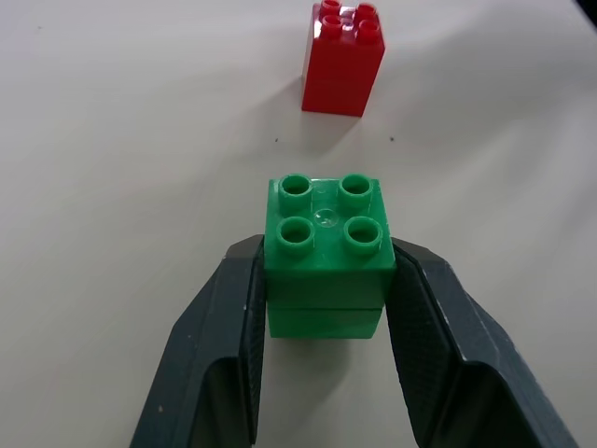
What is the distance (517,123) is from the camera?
188mm

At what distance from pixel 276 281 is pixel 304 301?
0.012m

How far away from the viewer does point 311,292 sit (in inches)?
3.64

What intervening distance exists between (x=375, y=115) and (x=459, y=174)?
5.1 cm

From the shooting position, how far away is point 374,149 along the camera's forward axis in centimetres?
17.3

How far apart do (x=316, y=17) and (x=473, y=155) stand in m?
0.098

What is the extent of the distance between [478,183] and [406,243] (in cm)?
9.2

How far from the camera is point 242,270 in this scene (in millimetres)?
77

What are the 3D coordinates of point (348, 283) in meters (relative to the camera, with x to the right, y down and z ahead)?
(0.012, 0.014, 0.089)

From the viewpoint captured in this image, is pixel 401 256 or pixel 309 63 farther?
pixel 309 63

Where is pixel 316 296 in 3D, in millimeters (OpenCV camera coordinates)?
(5, 18, 94)

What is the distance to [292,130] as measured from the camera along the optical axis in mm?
177

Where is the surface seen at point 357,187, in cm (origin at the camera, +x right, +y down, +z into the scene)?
(1.6, -1.0, 9.9)

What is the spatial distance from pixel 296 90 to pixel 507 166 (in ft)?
0.364

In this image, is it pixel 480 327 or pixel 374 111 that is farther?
pixel 374 111

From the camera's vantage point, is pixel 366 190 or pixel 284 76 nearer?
pixel 366 190

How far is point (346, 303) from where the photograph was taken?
0.098m

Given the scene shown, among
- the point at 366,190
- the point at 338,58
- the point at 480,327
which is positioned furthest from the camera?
the point at 338,58

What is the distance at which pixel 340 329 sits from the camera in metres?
0.108

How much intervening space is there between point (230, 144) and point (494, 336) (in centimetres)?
13.7

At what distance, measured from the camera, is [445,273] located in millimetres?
75

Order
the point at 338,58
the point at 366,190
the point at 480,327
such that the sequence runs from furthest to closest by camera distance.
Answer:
the point at 338,58 → the point at 366,190 → the point at 480,327

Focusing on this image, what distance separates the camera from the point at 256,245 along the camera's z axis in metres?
0.089
